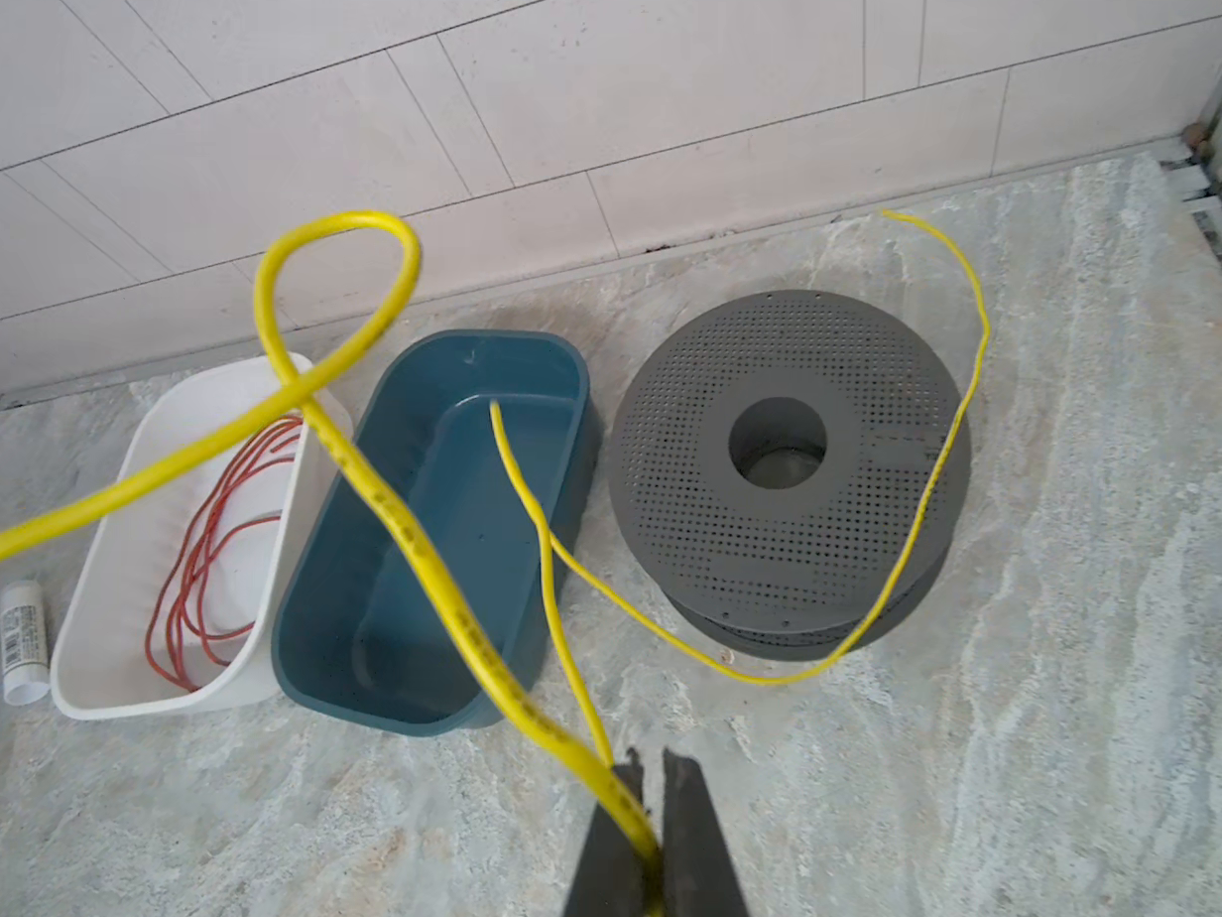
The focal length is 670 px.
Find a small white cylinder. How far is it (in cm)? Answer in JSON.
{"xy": [21, 603], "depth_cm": 53.3}
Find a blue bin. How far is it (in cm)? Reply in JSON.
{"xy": [371, 665], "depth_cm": 44.9}
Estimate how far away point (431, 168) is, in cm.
52.3
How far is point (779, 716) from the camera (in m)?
0.373
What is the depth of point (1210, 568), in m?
0.353
